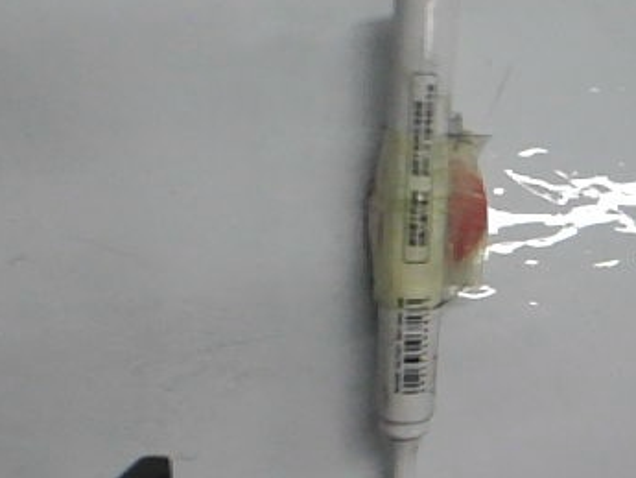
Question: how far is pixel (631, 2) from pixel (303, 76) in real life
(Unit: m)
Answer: approx 0.09 m

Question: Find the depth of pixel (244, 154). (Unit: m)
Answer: The depth is 0.23 m.

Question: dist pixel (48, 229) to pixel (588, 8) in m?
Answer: Best guess: 0.15 m.

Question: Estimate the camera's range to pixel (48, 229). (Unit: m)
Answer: Somewhere near 0.24 m.

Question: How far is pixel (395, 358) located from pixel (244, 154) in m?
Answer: Best guess: 0.07 m.

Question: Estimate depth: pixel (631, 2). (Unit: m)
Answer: Approximately 0.23 m.

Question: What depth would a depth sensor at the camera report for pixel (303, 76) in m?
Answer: Looks like 0.23 m.

